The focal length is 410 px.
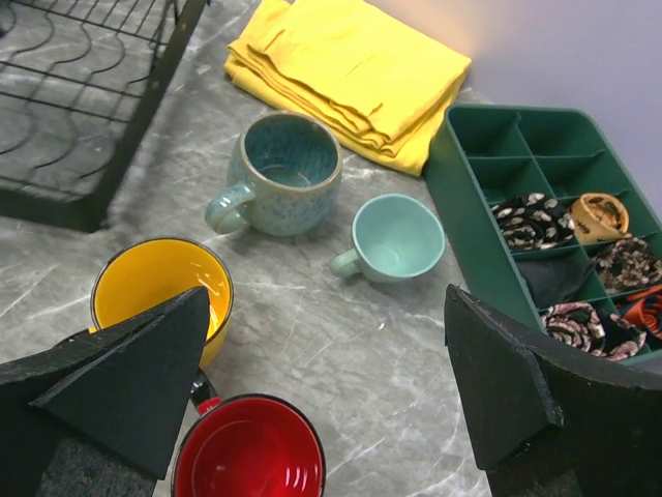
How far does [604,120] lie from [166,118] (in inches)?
22.69

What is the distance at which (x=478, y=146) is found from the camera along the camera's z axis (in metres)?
0.529

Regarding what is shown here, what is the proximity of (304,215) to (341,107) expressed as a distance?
0.179 meters

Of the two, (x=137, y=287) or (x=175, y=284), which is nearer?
(x=137, y=287)

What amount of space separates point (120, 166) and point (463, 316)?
1.062ft

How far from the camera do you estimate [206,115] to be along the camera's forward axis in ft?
1.502

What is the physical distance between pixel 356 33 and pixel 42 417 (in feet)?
1.953

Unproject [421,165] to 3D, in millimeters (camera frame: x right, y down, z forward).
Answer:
(98, -96, 480)

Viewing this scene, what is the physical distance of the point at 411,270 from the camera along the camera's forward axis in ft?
1.318

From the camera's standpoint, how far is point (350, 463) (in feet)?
1.091

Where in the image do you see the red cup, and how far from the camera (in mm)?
[248, 456], 308 mm

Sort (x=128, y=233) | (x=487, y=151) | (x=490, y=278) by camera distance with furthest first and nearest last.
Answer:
(x=487, y=151) → (x=490, y=278) → (x=128, y=233)

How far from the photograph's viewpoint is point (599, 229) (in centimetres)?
44.6

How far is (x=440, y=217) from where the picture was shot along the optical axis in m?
0.482

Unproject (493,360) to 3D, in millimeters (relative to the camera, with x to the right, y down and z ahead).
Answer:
(38, 28, 99)

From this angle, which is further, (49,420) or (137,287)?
(137,287)

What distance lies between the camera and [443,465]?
0.352 m

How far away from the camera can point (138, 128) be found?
360 mm
